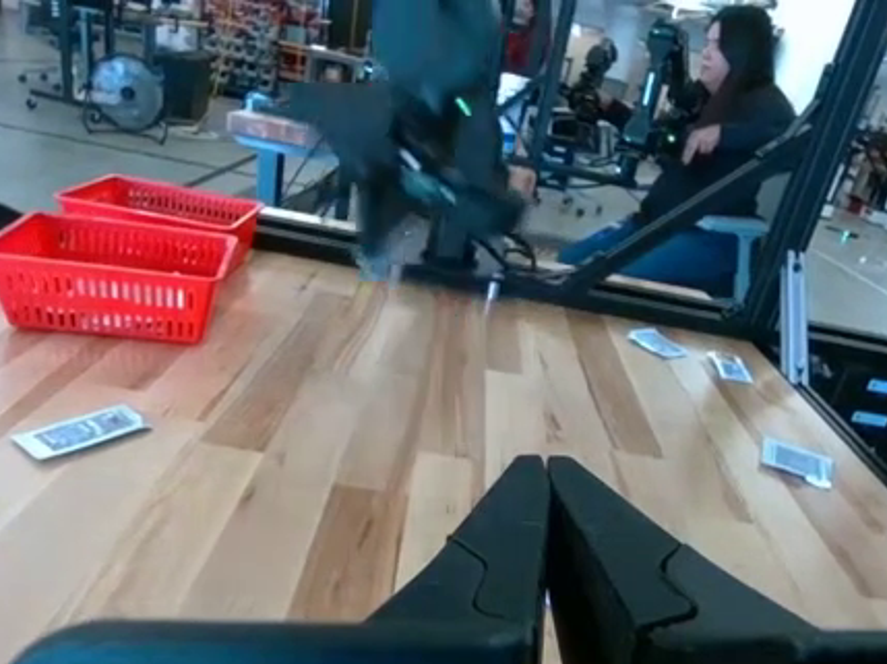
Say how far the tool tip is from the small packet near (81, 433). -> about 14.4 inches
